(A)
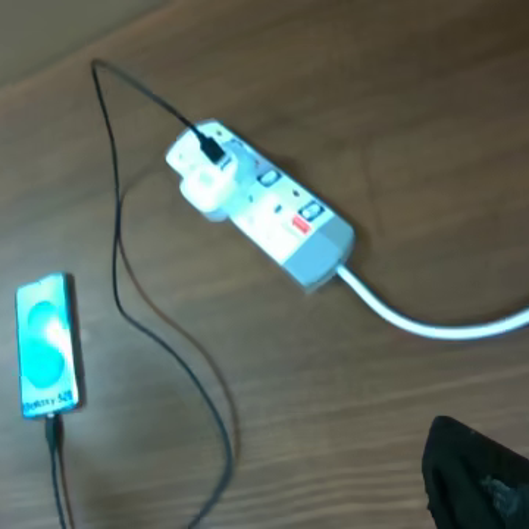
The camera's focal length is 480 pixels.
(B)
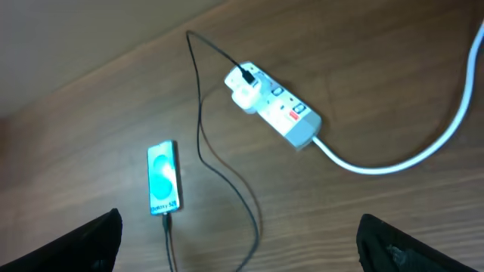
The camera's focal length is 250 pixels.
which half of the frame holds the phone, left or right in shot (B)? left
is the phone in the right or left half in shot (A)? left
